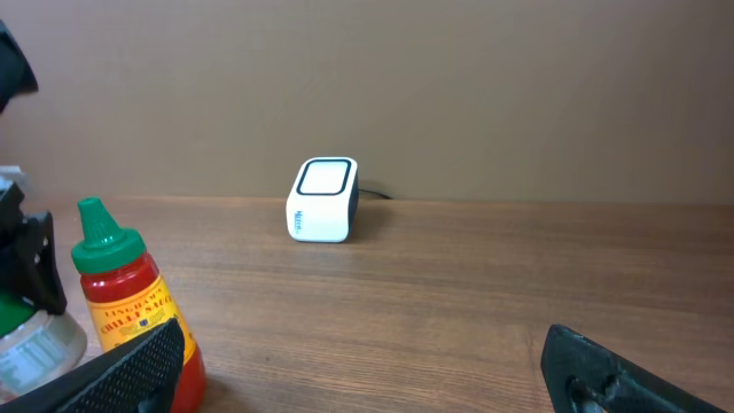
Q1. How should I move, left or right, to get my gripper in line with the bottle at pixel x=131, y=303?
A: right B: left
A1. B

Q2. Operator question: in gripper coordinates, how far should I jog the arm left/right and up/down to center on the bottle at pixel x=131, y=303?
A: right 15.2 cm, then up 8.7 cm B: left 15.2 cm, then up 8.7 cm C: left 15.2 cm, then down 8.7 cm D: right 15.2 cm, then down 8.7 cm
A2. C

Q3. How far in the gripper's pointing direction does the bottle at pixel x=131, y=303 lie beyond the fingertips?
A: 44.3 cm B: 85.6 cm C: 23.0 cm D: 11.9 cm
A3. D

